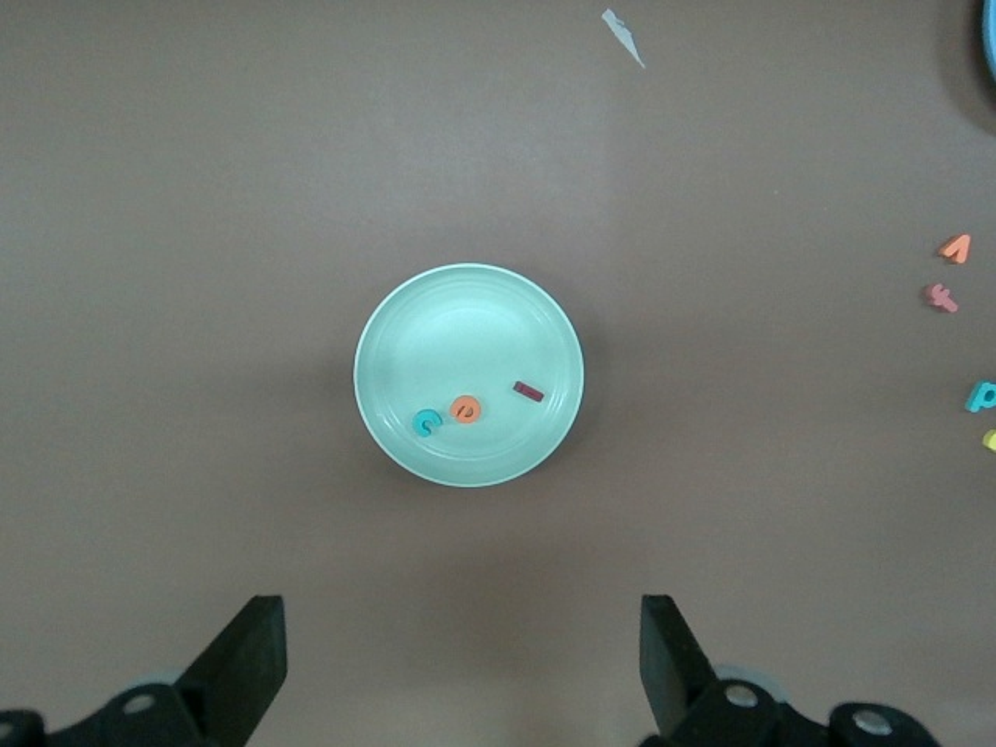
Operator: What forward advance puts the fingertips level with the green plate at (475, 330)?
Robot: 0.381 m
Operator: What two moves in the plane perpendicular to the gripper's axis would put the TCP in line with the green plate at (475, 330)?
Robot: left by 0.015 m and up by 0.073 m
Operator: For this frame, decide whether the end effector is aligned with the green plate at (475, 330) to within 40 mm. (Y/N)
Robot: N
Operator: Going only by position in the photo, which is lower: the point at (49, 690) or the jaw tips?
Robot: the point at (49, 690)
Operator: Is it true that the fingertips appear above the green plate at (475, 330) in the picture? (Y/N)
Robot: N
